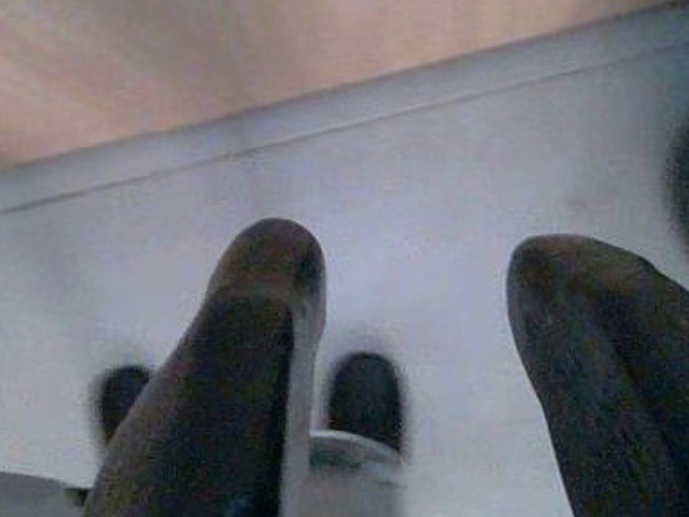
- How far apart, point to point, are the spot at pixel (503, 52) and the spot at pixel (641, 315), in metres? A rough figure will do.
- Approximately 0.60 m.
- Could you estimate how far the spot at pixel (567, 262) is from the camera, in metres? A rough figure will do.
- It's roughly 0.09 m from the lens.
- Depth comparison between the spot at pixel (560, 286) and the spot at pixel (52, 228): which is farther?
- The spot at pixel (52, 228) lies farther out.
- Which is nearer in depth, the spot at pixel (641, 315) or the spot at pixel (4, 167)?
- That would be the spot at pixel (641, 315).
- In the actual world, the spot at pixel (567, 262) is how far from the spot at pixel (20, 264), in metres? A rough figure will do.
- Straight line: 0.66 m.
